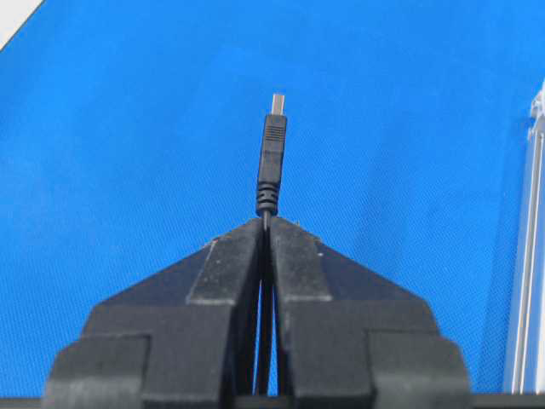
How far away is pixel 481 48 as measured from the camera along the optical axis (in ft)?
0.984

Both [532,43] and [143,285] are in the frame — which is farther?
[532,43]

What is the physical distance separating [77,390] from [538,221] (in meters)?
0.225

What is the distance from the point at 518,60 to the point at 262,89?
138 mm

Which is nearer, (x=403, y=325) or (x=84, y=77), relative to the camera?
(x=403, y=325)

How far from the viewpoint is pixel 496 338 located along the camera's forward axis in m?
0.229

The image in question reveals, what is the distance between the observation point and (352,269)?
11.2 centimetres

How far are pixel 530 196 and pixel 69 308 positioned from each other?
20.8 cm

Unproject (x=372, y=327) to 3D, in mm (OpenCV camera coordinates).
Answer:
(16, 18, 85)

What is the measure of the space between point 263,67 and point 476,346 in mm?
171

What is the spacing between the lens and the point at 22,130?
0.872ft

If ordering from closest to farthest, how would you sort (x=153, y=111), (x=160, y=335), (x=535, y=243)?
1. (x=160, y=335)
2. (x=535, y=243)
3. (x=153, y=111)

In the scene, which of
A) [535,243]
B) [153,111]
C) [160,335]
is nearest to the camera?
[160,335]

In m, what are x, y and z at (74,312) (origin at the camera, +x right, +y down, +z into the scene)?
(-0.079, 0.040, 0.224)

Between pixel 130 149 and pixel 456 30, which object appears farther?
pixel 456 30

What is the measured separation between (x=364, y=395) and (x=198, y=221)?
0.579 ft

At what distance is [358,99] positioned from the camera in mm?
283

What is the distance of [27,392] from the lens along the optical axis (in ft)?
0.682

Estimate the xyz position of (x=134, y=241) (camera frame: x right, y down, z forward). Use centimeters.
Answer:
(-5.8, 1.3, 24.1)

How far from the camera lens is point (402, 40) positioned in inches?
11.88

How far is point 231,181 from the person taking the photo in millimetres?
258

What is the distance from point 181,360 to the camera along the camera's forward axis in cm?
7.9

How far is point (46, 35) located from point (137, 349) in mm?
264
